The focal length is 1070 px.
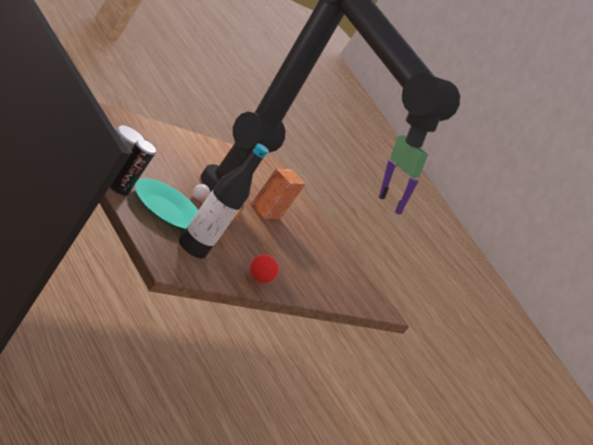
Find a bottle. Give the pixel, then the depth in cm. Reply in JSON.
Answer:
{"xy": [220, 207], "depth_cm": 242.6}

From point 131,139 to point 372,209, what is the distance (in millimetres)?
3188

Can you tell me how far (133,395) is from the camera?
305.8 cm

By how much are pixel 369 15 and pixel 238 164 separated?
0.53 m

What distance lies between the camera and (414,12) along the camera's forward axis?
7429 millimetres

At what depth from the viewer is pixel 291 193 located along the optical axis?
9.522 feet

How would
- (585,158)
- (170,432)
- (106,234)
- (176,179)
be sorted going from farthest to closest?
(585,158)
(106,234)
(170,432)
(176,179)

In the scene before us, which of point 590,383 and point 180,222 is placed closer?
point 180,222

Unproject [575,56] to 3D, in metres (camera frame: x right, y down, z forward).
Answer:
(1.583, -0.943, 6.076)

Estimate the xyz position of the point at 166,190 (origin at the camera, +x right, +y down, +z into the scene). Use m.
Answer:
(-0.320, -0.079, 2.639)

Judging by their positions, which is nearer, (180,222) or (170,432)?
(180,222)

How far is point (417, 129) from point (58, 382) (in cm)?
120.5

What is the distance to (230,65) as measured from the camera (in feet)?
20.16

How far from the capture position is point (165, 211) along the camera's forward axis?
8.422ft

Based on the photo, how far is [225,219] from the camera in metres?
2.44

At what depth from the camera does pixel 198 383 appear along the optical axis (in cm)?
330.8

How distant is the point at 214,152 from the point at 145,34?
2.78m

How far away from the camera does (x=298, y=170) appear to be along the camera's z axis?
5416mm

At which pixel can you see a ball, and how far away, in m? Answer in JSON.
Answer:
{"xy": [201, 192], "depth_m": 2.716}
